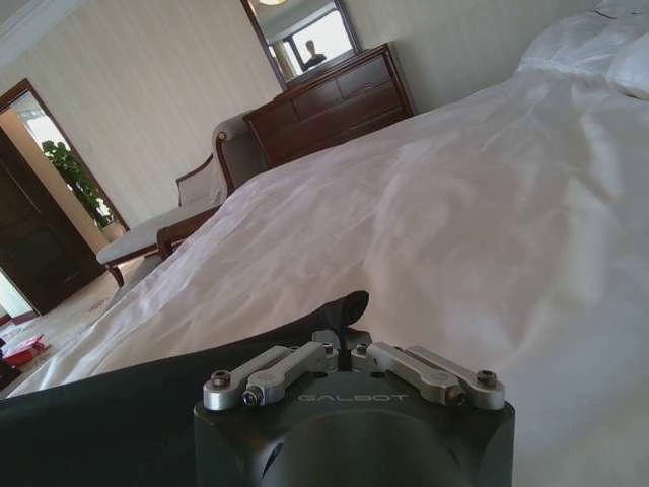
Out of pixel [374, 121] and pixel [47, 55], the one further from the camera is pixel [47, 55].
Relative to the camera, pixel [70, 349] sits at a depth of 0.7 metres.
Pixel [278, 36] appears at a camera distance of 3.1 metres.
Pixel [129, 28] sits 3.4 metres from the camera.
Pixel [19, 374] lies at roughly 2.8 metres from the camera.
